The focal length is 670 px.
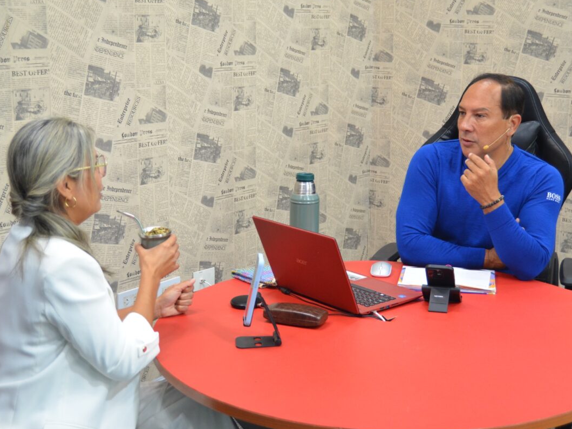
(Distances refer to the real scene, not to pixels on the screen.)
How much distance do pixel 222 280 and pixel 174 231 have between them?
1.33ft

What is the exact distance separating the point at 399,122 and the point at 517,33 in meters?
0.81

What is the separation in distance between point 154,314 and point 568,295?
119 cm

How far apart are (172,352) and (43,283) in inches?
14.3

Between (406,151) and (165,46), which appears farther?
(406,151)

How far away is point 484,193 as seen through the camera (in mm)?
2152

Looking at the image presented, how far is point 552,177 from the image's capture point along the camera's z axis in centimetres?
233

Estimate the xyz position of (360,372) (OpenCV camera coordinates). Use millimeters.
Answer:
(163, 346, 1463)

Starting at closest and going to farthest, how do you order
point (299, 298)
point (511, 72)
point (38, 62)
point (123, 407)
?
point (123, 407) < point (299, 298) < point (38, 62) < point (511, 72)

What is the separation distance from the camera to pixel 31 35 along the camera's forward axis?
2352 mm

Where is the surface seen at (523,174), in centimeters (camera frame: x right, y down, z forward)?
(84, -14, 235)

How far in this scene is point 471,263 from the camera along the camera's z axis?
2226 mm

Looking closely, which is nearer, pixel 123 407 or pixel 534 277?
pixel 123 407

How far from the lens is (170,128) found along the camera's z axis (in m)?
2.87

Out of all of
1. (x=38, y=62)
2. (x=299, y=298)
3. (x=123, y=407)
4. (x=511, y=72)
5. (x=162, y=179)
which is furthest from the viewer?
(x=511, y=72)

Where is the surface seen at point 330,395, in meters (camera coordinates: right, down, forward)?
(0.09, 0.37, 1.36)

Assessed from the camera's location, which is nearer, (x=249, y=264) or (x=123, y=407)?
(x=123, y=407)

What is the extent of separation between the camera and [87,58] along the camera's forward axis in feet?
8.29

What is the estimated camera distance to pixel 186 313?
6.09 ft

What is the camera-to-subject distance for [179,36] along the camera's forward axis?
2.84 meters

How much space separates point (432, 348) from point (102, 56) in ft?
5.63

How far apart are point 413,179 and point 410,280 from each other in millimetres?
546

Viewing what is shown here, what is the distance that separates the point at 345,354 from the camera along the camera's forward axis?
5.09ft
